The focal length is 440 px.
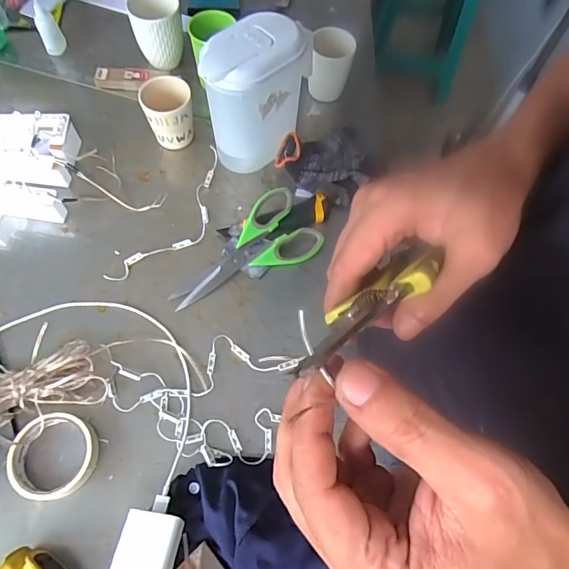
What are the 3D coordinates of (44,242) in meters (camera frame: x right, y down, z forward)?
(-0.342, -0.061, 0.633)

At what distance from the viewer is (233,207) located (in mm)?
668

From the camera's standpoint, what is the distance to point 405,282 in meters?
0.206

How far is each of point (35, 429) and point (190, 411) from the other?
0.174 metres

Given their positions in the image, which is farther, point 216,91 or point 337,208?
point 337,208

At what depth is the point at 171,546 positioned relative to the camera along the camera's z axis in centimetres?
44.0

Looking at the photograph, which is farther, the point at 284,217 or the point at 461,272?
the point at 284,217

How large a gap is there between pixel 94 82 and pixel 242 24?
1.166ft

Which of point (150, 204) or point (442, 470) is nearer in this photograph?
point (442, 470)

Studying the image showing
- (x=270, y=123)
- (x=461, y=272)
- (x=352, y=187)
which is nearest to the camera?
(x=461, y=272)

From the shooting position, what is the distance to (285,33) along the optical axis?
555 mm

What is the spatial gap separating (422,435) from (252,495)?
35.9cm

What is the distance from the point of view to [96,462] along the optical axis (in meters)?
0.508

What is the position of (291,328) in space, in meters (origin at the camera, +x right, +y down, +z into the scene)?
(0.009, 0.058, 0.586)

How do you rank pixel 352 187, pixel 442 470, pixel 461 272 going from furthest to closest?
1. pixel 352 187
2. pixel 461 272
3. pixel 442 470

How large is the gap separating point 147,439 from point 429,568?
44.3cm

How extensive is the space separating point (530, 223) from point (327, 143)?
1.640ft

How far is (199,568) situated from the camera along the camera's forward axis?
439 millimetres

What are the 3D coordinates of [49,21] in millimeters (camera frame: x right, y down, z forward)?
(-414, -464, 782)

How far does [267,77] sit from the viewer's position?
0.538 m

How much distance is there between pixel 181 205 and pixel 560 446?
559 millimetres

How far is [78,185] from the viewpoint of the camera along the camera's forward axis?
675 millimetres

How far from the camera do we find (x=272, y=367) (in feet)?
1.842
